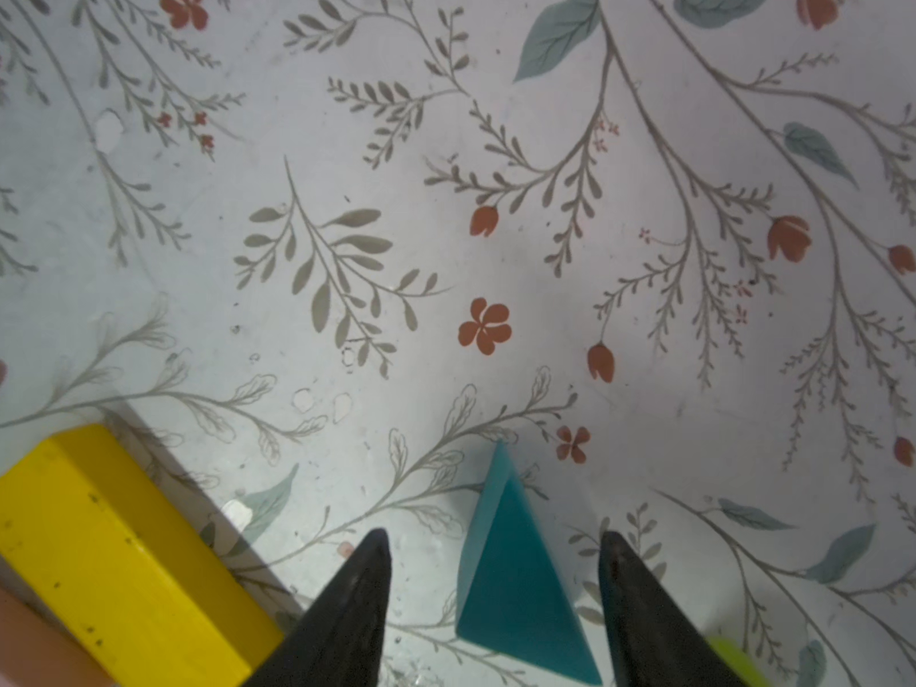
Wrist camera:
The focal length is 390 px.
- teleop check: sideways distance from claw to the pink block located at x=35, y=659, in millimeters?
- Left 133 mm
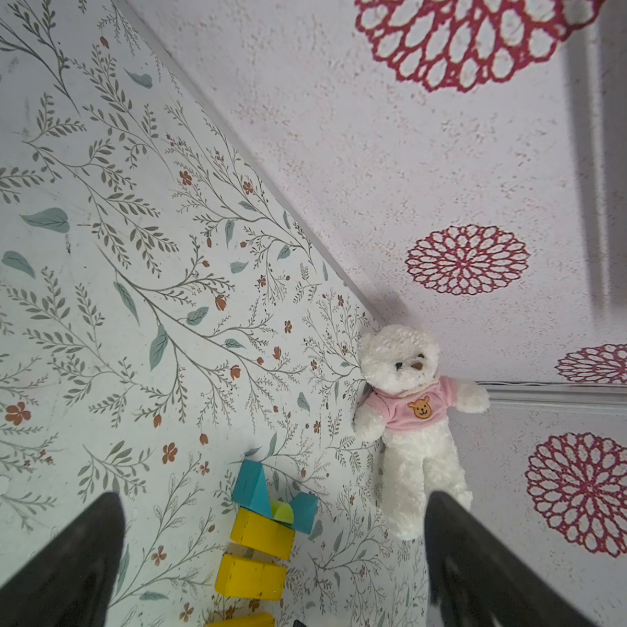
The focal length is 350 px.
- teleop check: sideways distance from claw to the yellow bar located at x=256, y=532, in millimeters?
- Left 26 mm
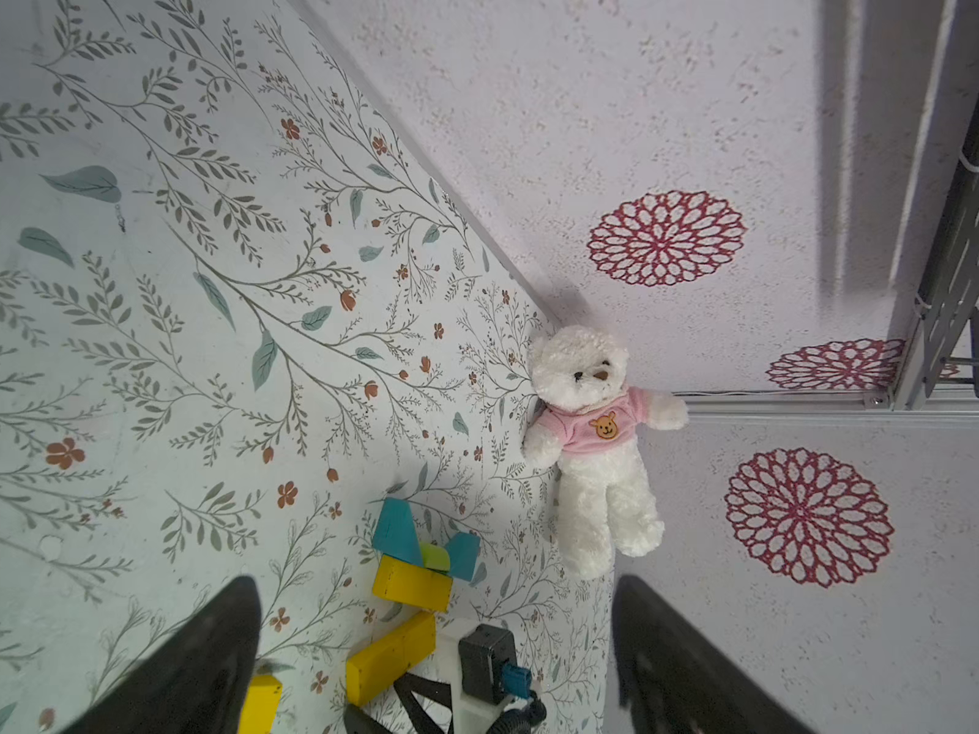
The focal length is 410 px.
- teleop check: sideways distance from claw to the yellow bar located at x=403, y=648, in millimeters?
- Left 34 mm
